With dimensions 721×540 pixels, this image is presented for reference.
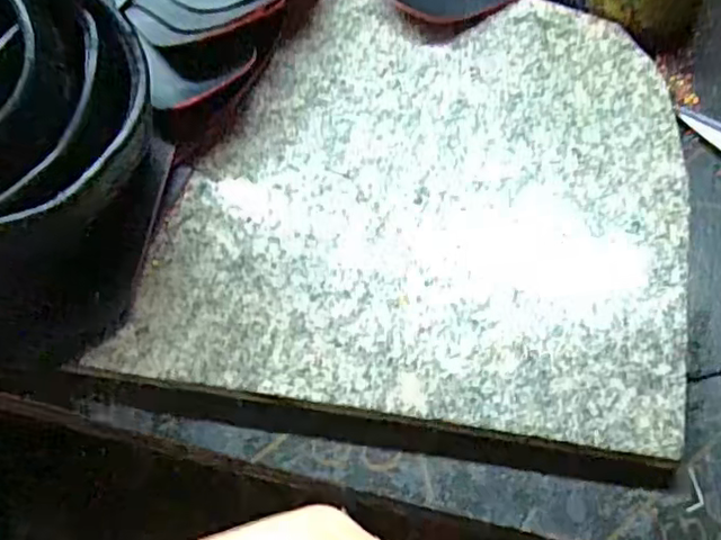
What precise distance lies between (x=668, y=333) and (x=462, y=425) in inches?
4.28

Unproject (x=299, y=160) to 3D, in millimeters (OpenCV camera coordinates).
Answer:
(-33, -61, 395)

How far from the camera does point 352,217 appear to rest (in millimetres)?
374

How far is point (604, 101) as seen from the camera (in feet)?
1.264

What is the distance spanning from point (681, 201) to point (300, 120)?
216 mm

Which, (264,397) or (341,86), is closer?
(264,397)

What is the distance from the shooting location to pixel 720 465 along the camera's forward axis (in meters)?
0.303

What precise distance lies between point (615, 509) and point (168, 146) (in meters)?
0.300

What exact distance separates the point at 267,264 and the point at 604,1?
251mm

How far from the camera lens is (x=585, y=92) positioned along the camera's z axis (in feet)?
1.279

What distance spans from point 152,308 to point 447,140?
18.1cm

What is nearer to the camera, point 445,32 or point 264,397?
point 264,397

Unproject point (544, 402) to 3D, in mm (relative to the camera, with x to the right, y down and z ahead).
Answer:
(86, 61, 312)

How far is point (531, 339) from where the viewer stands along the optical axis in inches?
12.87

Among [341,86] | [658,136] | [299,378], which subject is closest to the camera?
[299,378]

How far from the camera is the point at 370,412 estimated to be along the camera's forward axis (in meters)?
0.325

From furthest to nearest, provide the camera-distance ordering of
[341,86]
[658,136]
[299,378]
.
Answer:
1. [341,86]
2. [658,136]
3. [299,378]

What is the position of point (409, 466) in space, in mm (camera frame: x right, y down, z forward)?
(24, 95, 330)

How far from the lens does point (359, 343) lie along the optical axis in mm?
339

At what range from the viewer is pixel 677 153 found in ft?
1.190

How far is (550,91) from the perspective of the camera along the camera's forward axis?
0.394m

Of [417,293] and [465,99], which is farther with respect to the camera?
[465,99]

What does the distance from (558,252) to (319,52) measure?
0.637 ft
